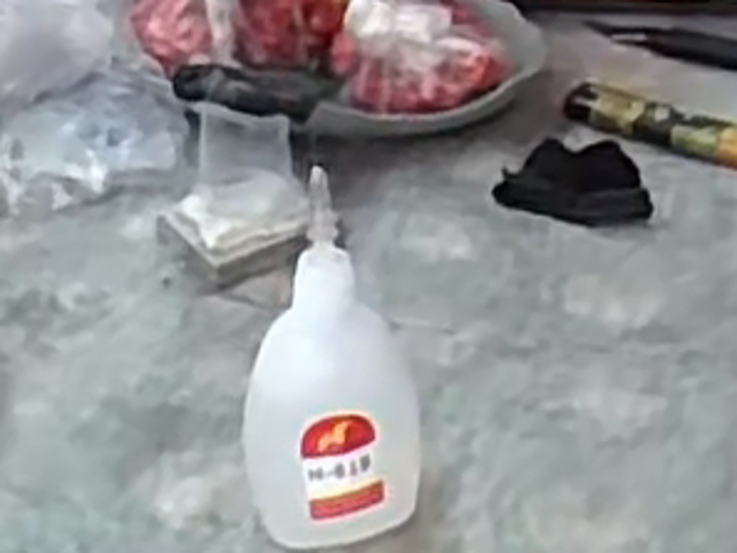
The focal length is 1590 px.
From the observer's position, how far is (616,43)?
64.5 centimetres

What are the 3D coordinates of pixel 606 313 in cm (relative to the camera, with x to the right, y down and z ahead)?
(7.4, 1.1, 50.1)

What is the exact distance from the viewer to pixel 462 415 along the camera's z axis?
462mm

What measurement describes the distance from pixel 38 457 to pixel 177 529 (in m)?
0.051

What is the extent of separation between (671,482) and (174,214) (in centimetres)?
19.2

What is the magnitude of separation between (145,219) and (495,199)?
0.398ft

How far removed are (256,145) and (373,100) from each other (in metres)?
0.065

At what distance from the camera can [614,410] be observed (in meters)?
0.463

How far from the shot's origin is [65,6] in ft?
1.872

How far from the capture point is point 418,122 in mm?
571

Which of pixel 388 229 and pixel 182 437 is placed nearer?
pixel 182 437

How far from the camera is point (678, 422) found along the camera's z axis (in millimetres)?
458

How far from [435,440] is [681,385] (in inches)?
3.01

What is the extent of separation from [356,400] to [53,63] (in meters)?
0.232

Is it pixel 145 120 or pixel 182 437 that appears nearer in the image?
pixel 182 437

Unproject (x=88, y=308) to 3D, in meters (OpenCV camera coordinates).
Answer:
(-0.088, 0.010, 0.504)

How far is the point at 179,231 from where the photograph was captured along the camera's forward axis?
1.743 feet

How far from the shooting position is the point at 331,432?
403 millimetres

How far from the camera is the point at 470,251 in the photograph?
531 mm

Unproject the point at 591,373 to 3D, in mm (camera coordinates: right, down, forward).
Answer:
(66, 28, 477)
